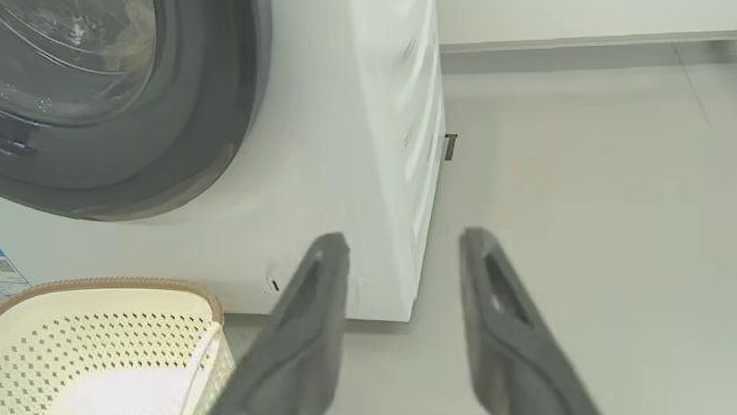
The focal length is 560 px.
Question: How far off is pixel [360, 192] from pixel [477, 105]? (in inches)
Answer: 23 inches.

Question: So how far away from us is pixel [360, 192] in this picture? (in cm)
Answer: 54 centimetres.

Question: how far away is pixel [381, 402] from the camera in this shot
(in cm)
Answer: 62 centimetres.

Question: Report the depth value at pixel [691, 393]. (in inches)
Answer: 22 inches.

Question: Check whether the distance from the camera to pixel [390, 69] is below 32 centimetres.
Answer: No.

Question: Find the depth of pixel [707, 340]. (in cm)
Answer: 61 centimetres.

